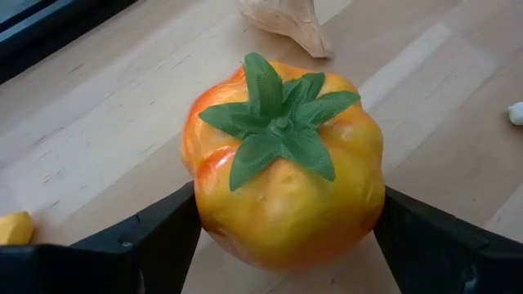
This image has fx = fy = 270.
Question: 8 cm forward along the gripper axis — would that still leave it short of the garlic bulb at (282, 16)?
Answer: Nope.

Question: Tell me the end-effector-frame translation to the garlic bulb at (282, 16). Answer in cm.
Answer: left 0.1, then up 7.4, then forward 5.8

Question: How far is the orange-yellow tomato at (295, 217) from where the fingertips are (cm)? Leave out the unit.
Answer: 3.7

